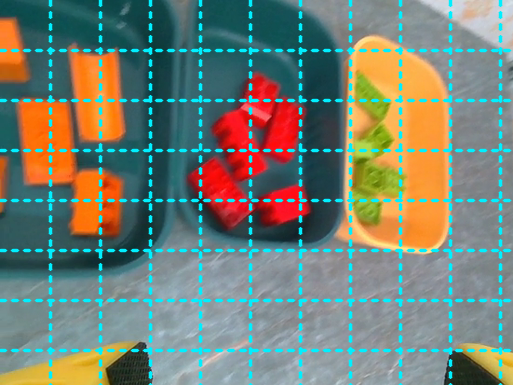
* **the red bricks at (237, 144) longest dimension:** 6.4 cm
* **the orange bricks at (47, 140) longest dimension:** 6.6 cm
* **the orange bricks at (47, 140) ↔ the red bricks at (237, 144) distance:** 15.5 cm
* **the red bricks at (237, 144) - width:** 3.3 cm
